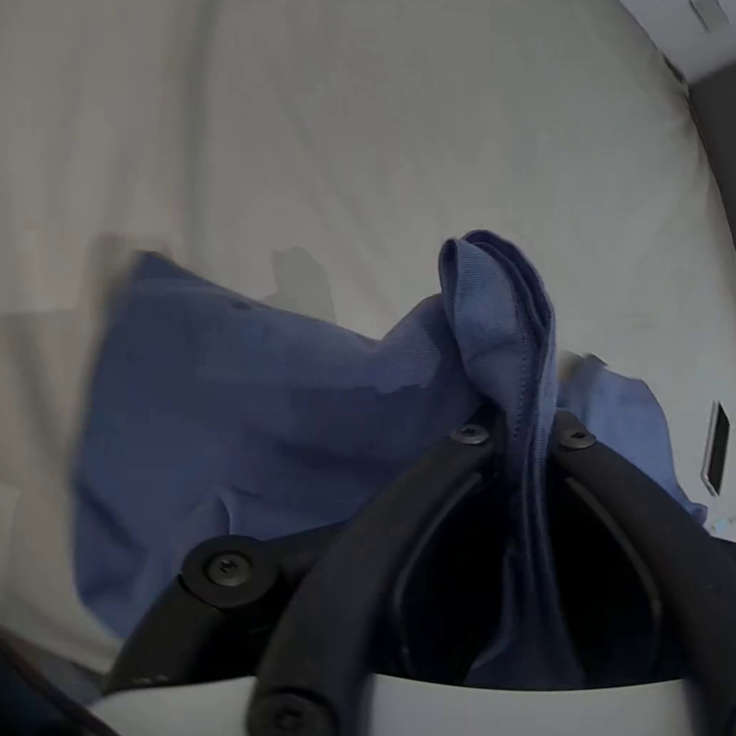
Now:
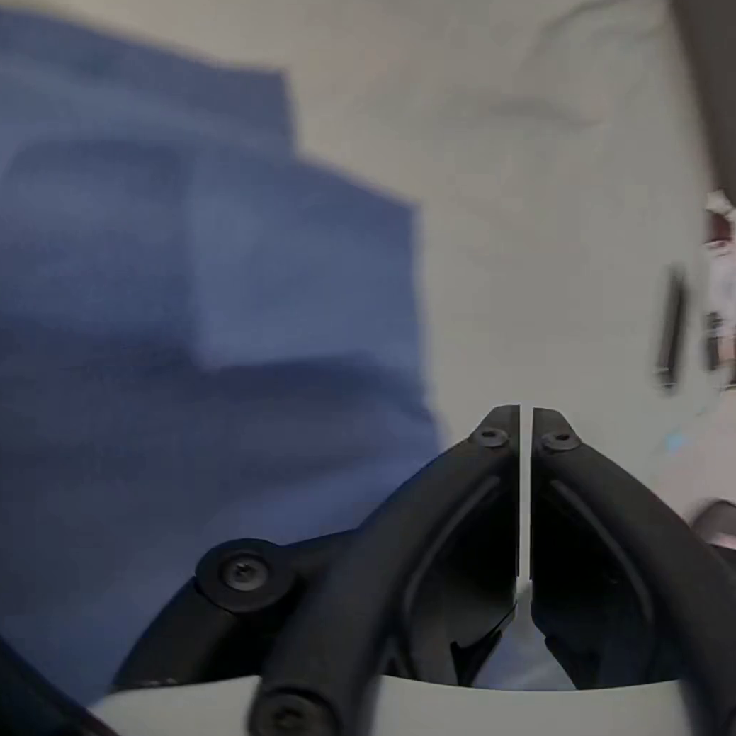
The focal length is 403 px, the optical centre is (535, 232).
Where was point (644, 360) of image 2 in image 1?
[698, 472]
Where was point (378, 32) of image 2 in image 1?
[578, 321]
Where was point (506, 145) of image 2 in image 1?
[628, 361]
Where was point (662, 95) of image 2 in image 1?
[708, 272]
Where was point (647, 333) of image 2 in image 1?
[700, 454]
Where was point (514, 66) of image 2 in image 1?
[628, 310]
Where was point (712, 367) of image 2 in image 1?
out of view
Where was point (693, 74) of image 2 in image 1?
[732, 233]
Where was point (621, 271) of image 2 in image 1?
[683, 417]
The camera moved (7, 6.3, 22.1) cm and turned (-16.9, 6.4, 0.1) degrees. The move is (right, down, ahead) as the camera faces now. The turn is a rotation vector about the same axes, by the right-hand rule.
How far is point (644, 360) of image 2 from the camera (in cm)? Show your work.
Match in image 1: (698, 472)
Lens distortion: too large to triangulate
Estimated depth ≈ 37.4 cm
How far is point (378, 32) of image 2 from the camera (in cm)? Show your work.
Match in image 1: (578, 321)
Lens distortion: too large to triangulate
Estimated depth ≈ 16.0 cm
